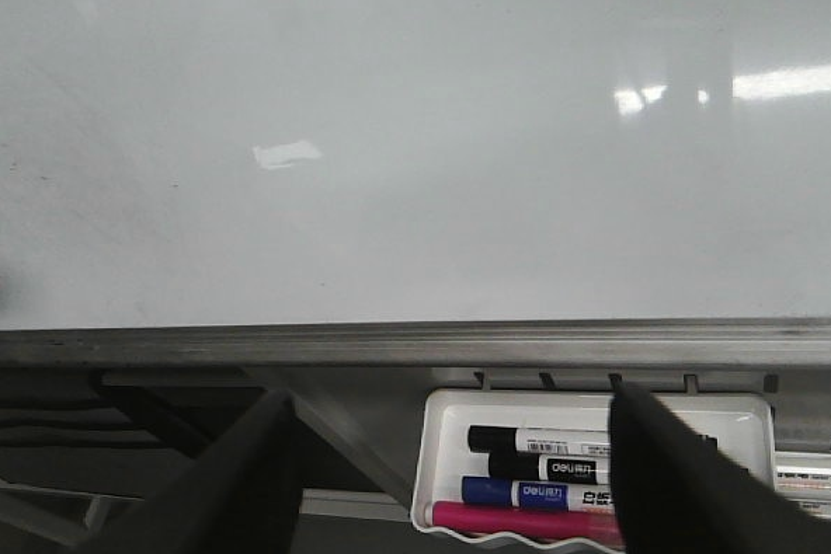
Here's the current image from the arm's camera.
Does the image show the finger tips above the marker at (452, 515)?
Yes.
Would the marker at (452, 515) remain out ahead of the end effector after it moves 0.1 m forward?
Yes.
